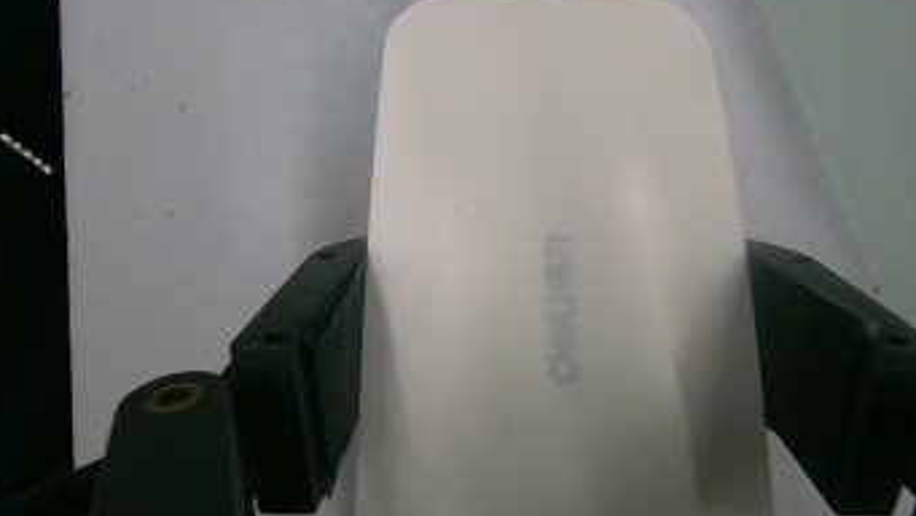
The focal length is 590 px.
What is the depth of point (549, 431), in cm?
8.4
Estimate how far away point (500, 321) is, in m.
0.087
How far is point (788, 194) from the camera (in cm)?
15.4
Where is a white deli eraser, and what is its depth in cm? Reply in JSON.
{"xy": [565, 455], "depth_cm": 8.4}
